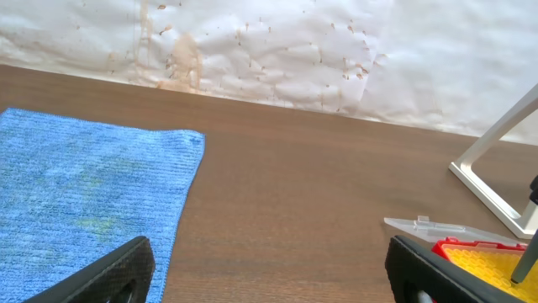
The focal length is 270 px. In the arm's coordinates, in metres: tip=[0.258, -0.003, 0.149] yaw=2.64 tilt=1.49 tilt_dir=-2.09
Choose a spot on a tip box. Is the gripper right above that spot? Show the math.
Tip box: pixel (482, 257)
Spot straight below the gripper: below the picture
Gap right in the picture ≈ 0.253 m
Gap up in the picture ≈ 0.135 m
Picture right, in the arm's axes = (cos(yaw), sin(yaw)) = (cos(2.64), sin(2.64)) = (-0.877, 0.481)
Picture up, in the arm's axes = (-sin(yaw), cos(yaw)) = (-0.481, -0.877)
Move = gap right × picture right + gap up × picture up = 0.253 × (-0.877, 0.481) + 0.135 × (-0.481, -0.877) = (-0.287, 0.003) m
Goal = tip + move = (0.258, -0.003) + (-0.287, 0.003) = (-0.029, 0.000) m
Distance to move = √((-0.287)² + 0.003²) = 0.287 m
Lined up (within 0.02 m)? 0.287 ≥ 0.02, so no
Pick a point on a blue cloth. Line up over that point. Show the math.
Blue cloth: pixel (80, 198)
Spot straight below the gripper: below the picture
Gap right in the picture ≈ -0.184 m
Gap up in the picture ≈ 0.151 m
Picture right, in the arm's axes = (cos(yaw), sin(yaw)) = (cos(2.64), sin(2.64)) = (-0.877, 0.481)
Picture up, in the arm's axes = (-sin(yaw), cos(yaw)) = (-0.481, -0.877)
Move = gap right × picture right + gap up × picture up = -0.184 × (-0.877, 0.481) + 0.151 × (-0.481, -0.877) = (0.089, -0.221) m
Goal = tip + move = (0.258, -0.003) + (0.089, -0.221) = (0.347, -0.224) m
Distance to move = √(0.089² + (-0.221)²) = 0.238 m
Lined up before moving (within 0.02 m)? 0.238 ≥ 0.02, so no
